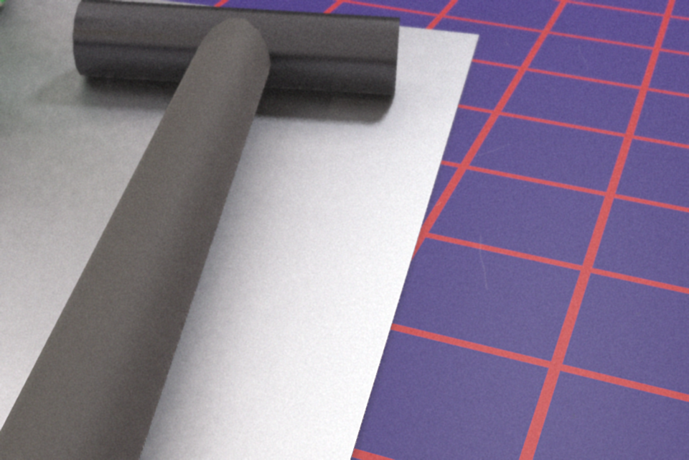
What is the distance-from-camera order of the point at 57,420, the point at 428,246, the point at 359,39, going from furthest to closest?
1. the point at 359,39
2. the point at 428,246
3. the point at 57,420

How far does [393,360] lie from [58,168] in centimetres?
13.0

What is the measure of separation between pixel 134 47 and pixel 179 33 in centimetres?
1.6

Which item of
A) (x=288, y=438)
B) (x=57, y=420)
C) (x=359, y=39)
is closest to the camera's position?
(x=57, y=420)

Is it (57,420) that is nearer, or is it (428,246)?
(57,420)

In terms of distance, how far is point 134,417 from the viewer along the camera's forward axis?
19.2cm

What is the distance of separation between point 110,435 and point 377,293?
96 mm

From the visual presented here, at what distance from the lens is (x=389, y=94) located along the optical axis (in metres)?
0.37

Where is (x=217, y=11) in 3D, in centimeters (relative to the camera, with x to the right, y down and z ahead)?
(-4.3, -7.4, 36.2)

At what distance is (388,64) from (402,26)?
0.274 ft

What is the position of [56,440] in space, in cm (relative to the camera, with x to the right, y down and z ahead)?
(-4.8, 3.5, 17.6)

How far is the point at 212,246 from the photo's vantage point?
28.0 cm

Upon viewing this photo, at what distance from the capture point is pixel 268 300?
0.26 metres

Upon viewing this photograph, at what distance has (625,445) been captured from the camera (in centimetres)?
22.0

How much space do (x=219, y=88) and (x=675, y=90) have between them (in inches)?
7.01

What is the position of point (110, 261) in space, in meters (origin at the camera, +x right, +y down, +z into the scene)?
(-0.049, 0.007, 0.224)

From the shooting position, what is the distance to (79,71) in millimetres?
368

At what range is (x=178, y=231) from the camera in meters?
0.24

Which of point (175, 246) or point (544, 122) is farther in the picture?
point (544, 122)

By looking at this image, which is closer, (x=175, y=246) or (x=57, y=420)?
(x=57, y=420)

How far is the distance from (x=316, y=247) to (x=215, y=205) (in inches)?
1.24

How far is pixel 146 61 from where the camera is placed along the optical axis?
36.1cm

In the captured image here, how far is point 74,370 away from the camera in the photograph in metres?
0.19
